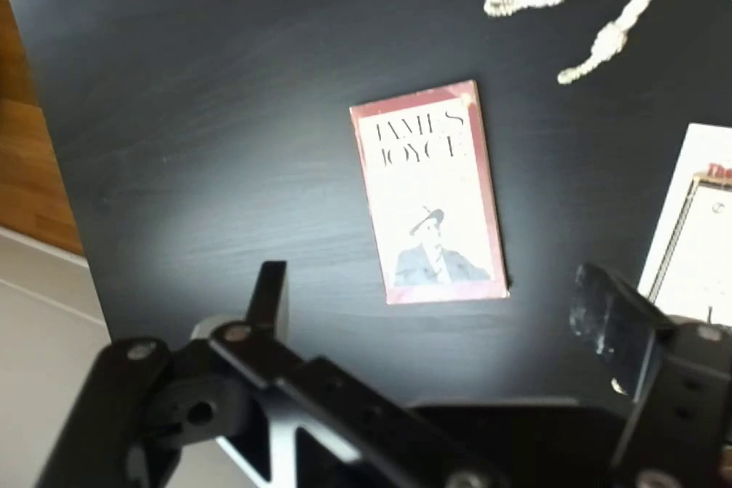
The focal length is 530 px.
The estimated width of the book located at (417, 130) is 10.8 centimetres.
The depth at the book located at (417, 130) is 45.2 centimetres.
The actual length of the book located at (417, 130) is close to 18.5 centimetres.
